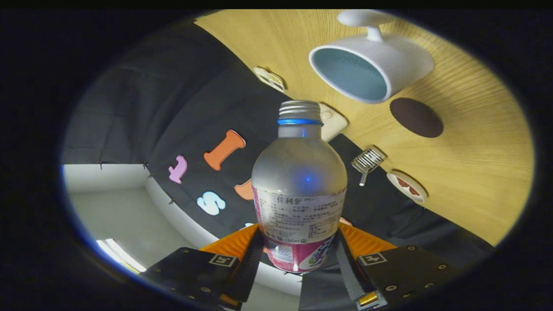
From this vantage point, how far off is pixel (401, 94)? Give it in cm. It's 16.9 centimeters away.
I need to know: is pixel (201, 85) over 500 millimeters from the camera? Yep
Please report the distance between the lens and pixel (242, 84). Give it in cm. 88.4 centimeters.
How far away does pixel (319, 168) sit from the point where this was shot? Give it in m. About 0.088 meters.
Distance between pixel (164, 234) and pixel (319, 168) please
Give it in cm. Approximately 237.3 centimeters.
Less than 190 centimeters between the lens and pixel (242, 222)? Yep
